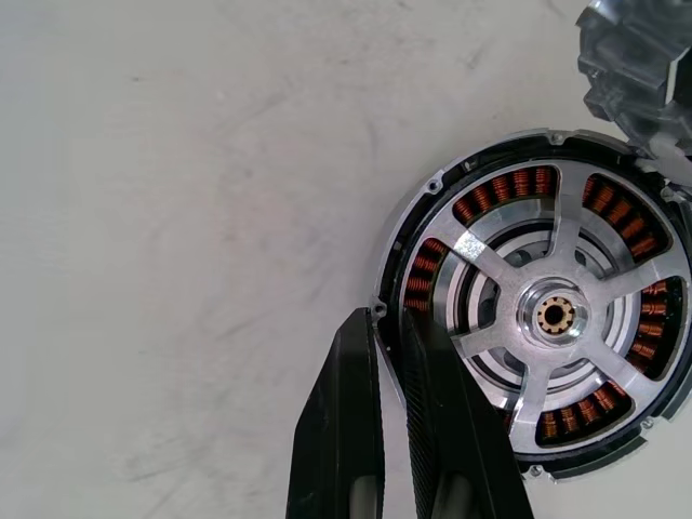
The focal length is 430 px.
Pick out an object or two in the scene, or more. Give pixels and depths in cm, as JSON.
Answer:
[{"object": "spoked rotor", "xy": [546, 314], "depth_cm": 10.4}, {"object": "motor housing", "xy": [401, 283], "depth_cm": 10.5}]

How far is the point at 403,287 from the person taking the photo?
0.105 m

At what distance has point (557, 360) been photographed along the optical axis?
105mm

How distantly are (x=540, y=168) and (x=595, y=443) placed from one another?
7.3 centimetres

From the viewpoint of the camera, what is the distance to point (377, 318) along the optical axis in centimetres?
10.6

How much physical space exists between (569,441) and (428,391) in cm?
6.4

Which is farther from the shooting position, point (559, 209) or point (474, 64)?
point (474, 64)

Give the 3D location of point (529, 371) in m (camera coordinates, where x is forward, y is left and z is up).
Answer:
(0.105, -0.046, -0.028)

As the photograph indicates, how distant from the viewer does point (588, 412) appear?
0.363 ft

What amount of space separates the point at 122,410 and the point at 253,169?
8.1 cm

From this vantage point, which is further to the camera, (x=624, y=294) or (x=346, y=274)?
(x=346, y=274)

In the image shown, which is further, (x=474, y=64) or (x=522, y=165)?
(x=474, y=64)

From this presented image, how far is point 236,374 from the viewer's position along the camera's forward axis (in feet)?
0.429

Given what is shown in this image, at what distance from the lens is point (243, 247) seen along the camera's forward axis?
131mm

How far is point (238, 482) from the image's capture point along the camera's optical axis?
5.19 inches

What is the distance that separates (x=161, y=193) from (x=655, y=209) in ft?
0.434

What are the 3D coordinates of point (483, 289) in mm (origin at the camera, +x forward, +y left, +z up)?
(107, -36, -8)

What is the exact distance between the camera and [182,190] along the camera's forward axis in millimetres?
127
